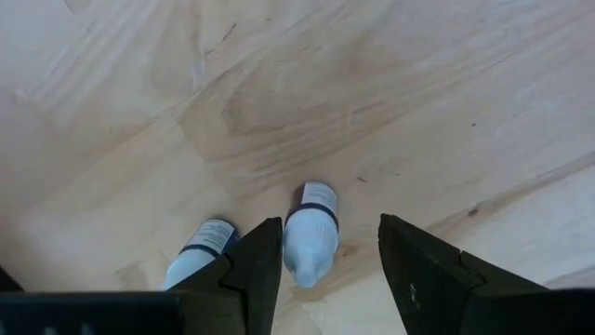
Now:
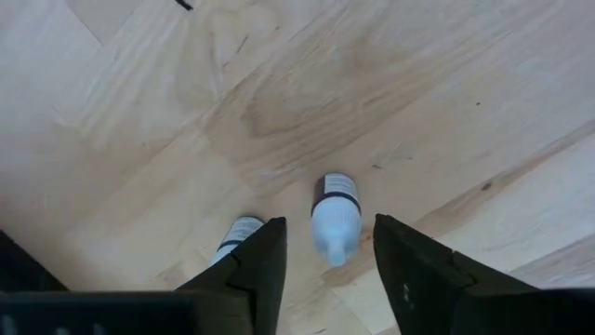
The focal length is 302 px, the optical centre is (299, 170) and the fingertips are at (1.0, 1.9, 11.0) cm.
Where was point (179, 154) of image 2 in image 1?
[150, 143]
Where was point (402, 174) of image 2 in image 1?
[387, 190]
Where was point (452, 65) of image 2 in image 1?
[450, 81]
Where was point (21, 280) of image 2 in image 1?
out of view
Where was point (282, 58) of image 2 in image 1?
[271, 52]
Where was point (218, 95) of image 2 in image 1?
[197, 84]
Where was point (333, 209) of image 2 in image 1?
[308, 222]
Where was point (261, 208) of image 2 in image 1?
[233, 212]
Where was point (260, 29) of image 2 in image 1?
[251, 18]
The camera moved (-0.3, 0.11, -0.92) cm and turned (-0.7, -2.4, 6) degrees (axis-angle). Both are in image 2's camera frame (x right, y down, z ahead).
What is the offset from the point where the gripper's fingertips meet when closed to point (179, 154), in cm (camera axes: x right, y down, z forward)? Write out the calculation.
Same point in image 1: (150, 143)
Lens distortion: small
With the camera's turn undone = (150, 143) rotated by (0.7, 2.4, -6) degrees = (163, 155)
Disparity in x = 163 - 179 = -16 px
Pixels from centre = 163 - 299 = -136 px
Depth = (focal length × move right - pixels from centre × move ahead) / disparity = (302 × (-0.3) - (-136) × (-0.92)) / (-16) = (-90.6 - 125.12) / (-16) = -215.72 / (-16) = 13.5 cm
Right of the camera = (x - centre x) × depth / focal length = (179 - 299) × 13.5 / 302 = -5.4 cm
Down from the camera = (y - centre y) × depth / focal length = (154 - 170) × 13.5 / 302 = -0.7 cm
From the fingertips = (right, down, depth) - fingertips = (-5.4, -0.7, 13.5) - (1.0, 1.9, 11.0) = (-6.4, -2.6, 2.5) cm
If I closed now, would that point be between the fingertips? no
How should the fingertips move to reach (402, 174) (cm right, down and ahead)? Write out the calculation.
Same point in image 1: (387, 190)
Lens distortion: small
With the camera's turn undone = (387, 190) rotated by (0.7, 2.4, -6) degrees = (402, 176)
Disparity in y = 176 - 174 = 2 px, too small to triangulate
Estimated depth ≈ 12.6 cm
Right of the camera = (x - centre x) × depth / focal length = (402 - 299) × 12.6 / 302 = 4.3 cm
Down from the camera = (y - centre y) × depth / focal length = (174 - 170) × 12.6 / 302 = 0.2 cm
From the fingertips = (right, down, depth) - fingertips = (4.3, 0.2, 12.6) - (1.0, 1.9, 11.0) = (3.3, -1.7, 1.6) cm
If I closed now, would that point be between the fingertips? no
